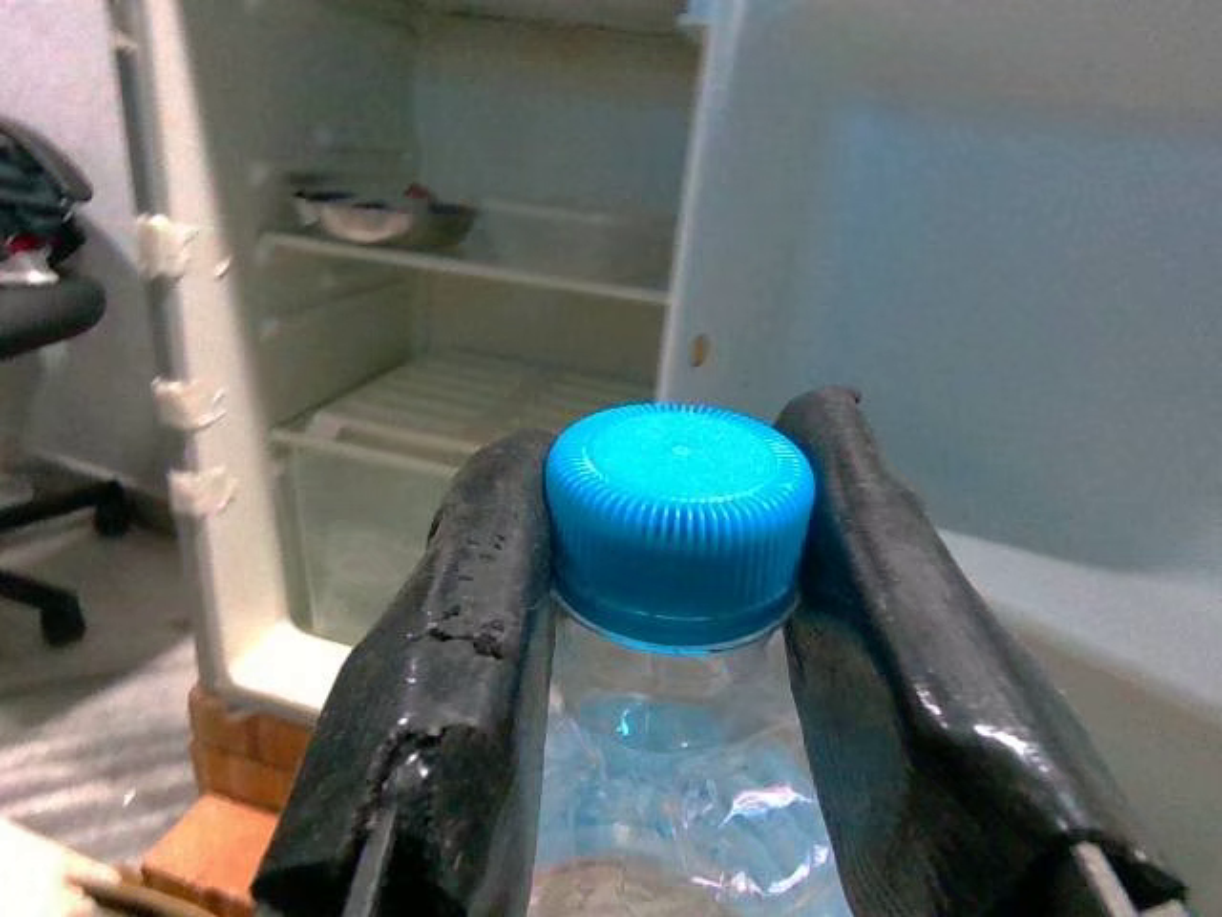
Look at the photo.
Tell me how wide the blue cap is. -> 2.6 cm
